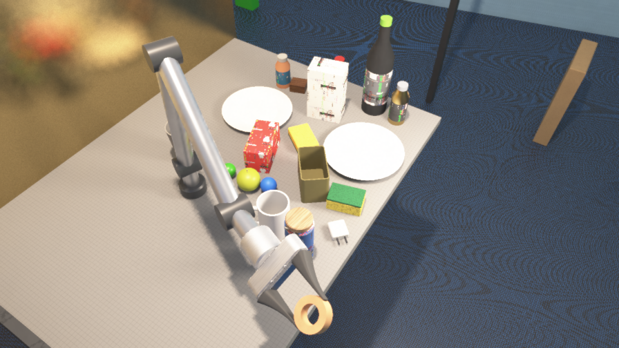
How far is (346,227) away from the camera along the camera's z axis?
43.56 inches

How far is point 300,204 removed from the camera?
3.841 ft

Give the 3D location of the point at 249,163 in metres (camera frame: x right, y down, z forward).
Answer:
(-0.158, -0.026, 1.224)

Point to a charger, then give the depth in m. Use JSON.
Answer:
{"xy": [338, 230], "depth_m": 1.098}

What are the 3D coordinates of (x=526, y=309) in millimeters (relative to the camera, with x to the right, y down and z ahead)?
(926, 579, 1975)

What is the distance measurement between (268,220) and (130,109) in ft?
2.092

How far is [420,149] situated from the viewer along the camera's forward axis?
1.316m

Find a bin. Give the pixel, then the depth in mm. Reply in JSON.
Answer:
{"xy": [313, 170], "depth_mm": 1246}

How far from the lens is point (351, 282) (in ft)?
6.735

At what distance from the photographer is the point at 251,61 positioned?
1.580 m

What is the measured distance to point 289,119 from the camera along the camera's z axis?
54.60 inches

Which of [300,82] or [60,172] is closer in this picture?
[60,172]

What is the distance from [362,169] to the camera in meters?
1.248

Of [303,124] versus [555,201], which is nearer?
[303,124]

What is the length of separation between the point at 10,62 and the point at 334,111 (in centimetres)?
80.5

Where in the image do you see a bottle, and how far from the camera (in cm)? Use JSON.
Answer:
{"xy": [378, 71], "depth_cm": 128.0}

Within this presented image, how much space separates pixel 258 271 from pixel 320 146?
1.643 ft

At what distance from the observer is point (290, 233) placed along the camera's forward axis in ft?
3.166

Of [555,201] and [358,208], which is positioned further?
[555,201]

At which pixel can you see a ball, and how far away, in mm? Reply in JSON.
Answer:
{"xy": [268, 184], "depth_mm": 1163}

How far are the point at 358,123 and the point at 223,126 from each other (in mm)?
395
